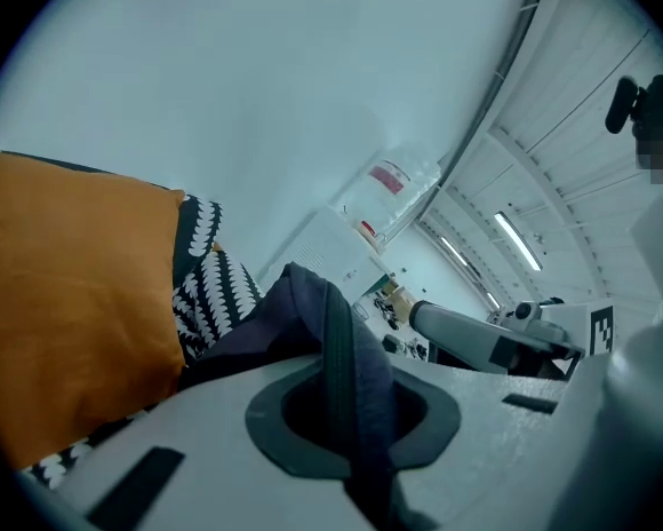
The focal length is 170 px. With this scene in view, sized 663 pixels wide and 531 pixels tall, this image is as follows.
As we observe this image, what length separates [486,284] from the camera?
4.389m

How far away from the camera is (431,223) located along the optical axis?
5301mm

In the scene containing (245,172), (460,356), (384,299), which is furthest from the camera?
(384,299)

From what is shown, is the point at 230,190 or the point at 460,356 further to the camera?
the point at 230,190

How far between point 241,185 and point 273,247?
0.394 m

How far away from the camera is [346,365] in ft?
0.274

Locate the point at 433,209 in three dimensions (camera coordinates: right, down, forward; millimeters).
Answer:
(3154, -1739, 4688)

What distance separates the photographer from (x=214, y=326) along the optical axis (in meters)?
0.345

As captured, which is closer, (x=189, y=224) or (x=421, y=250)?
(x=189, y=224)

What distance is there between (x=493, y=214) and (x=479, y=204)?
0.341 m

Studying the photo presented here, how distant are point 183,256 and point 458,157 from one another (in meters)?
3.197

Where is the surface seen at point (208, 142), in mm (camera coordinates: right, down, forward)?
(-264, -257, 279)

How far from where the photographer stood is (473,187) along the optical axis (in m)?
2.395

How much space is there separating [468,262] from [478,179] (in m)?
3.565

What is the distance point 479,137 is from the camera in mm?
1329

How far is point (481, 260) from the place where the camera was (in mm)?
4230

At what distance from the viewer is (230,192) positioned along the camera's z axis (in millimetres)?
421

